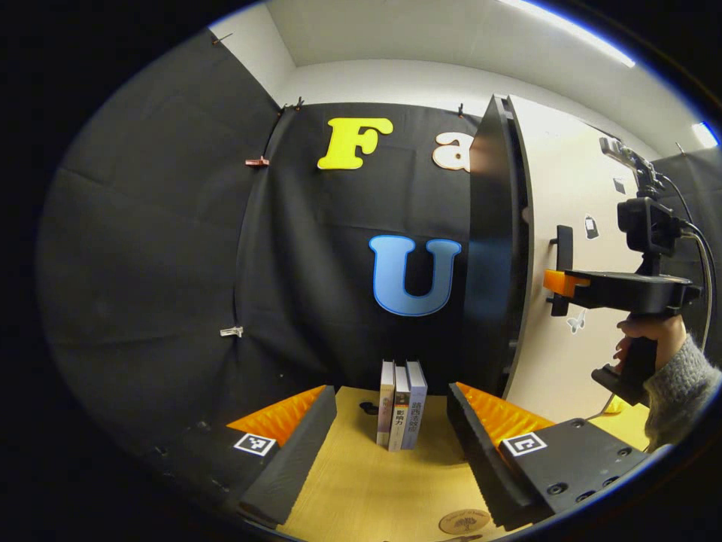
Input: How far off is point <371, 173> from whoever took this picture?
A. 0.89 m B. 0.43 m
Output: A. 0.89 m
Input: Checking: how far is point <415, 342> from my camera right now?
A. 0.83 m B. 0.50 m
Output: A. 0.83 m
Input: Please give distance of point <371, 173> from point <415, 342>.
A. 0.76 m B. 0.37 m C. 1.56 m D. 0.18 m
Output: A. 0.76 m
Input: For the log: distance between point <292, 266> and point <426, 289>?
A. 0.26 m B. 0.07 m C. 0.14 m D. 0.50 m
Output: D. 0.50 m
Input: From where this photo was taken, how far away is point <426, 289>?
A. 0.39 m B. 0.84 m C. 1.80 m D. 0.18 m
Output: B. 0.84 m
Input: Along the viewing direction, how far away is point <292, 266>?
A. 2.94 m B. 1.60 m C. 0.87 m
Output: C. 0.87 m
Input: Any idea how far point <319, 134> is from point <387, 253>?
A. 0.70 m B. 1.43 m
Output: A. 0.70 m
Input: I'd like the distance from the camera to point <362, 136>.
A. 0.91 m B. 0.60 m C. 1.37 m
Output: A. 0.91 m
